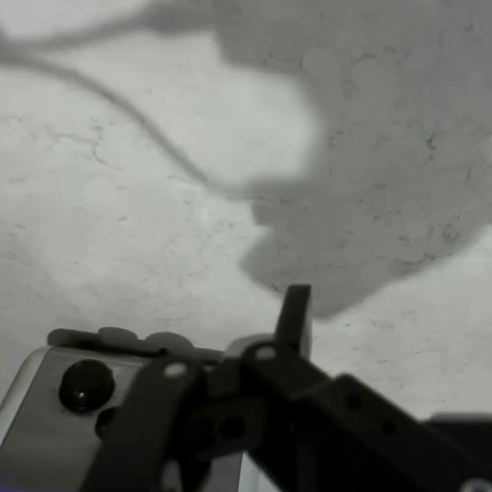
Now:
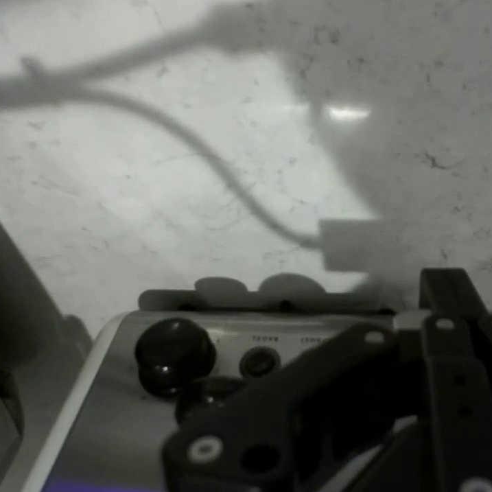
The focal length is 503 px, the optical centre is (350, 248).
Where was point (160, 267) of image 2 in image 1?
[76, 317]
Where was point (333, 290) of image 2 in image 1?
[198, 346]
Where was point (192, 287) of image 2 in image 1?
[96, 331]
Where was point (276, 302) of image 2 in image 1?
[157, 348]
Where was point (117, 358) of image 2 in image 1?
[43, 382]
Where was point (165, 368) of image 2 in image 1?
[81, 394]
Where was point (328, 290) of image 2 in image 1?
[195, 346]
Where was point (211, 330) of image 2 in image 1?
[113, 368]
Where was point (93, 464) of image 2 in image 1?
[26, 453]
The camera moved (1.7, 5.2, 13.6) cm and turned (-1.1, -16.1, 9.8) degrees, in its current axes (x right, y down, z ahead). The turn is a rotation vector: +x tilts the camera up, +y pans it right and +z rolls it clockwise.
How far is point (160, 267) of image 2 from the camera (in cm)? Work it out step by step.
In image 1: (76, 317)
Lens distortion: small
Without the rotation = (76, 317) rotated by (1.1, 16.1, -9.8) degrees = (251, 331)
Disparity in x = 251 − 160 = 91 px
Pixels from centre = 251 − 350 = -99 px
Depth = (focal length × move right − pixels from centre × move ahead) ÷ disparity = (503 × 1.7 − (-99) × 13.6) ÷ 91 = (855.1 − (-1346.4)) ÷ 91 = 2201.5 ÷ 91 = 24.2 cm
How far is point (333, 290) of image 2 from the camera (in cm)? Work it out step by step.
In image 1: (198, 346)
Lens distortion: small
Without the rotation = (198, 346) rotated by (1.1, 16.1, -9.8) degrees = (360, 344)
Disparity in y = 344 − 290 = 54 px
Pixels from centre = 344 − 248 = 96 px
Depth = (focal length × move down − pixels from centre × move ahead) ÷ disparity = (503 × 5.2 − 96 × 13.6) ÷ 54 = (2615.6 − 1305.6) ÷ 54 = 1310 ÷ 54 = 24.3 cm
